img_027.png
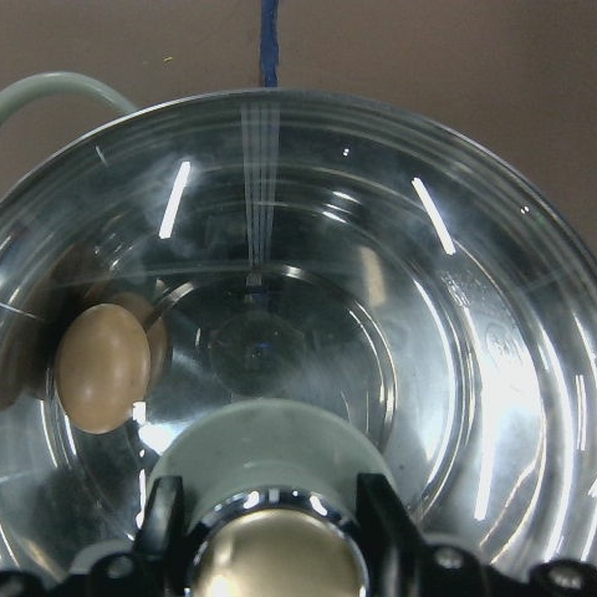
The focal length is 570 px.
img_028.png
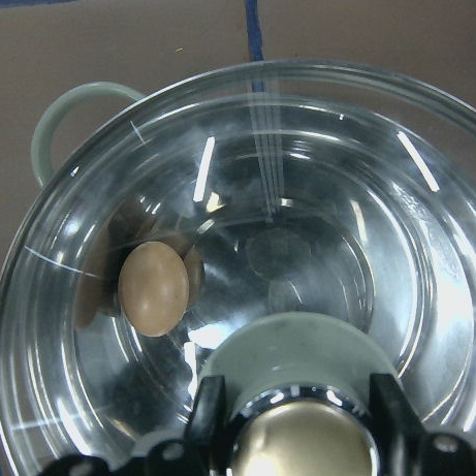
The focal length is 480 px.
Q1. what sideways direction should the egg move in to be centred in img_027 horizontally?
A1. right

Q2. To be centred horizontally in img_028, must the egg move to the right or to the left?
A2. right

